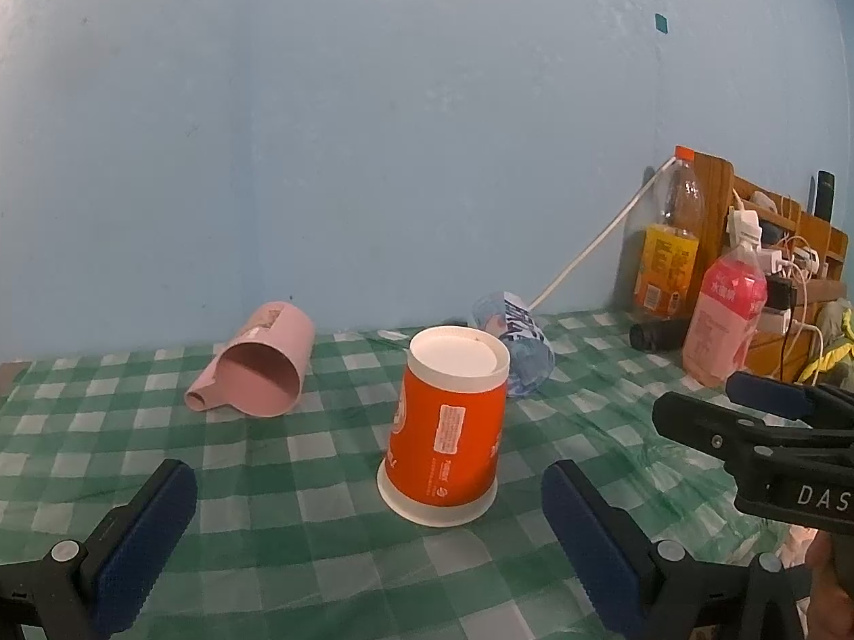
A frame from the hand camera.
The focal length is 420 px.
### Because of the pink mug, which side of the frame is the risky lane, right or left?
left

### If the pink mug stays put and the orange cup is nudged so they separate, which way is the orange cup nudged, right or left, as the camera sees it?
right

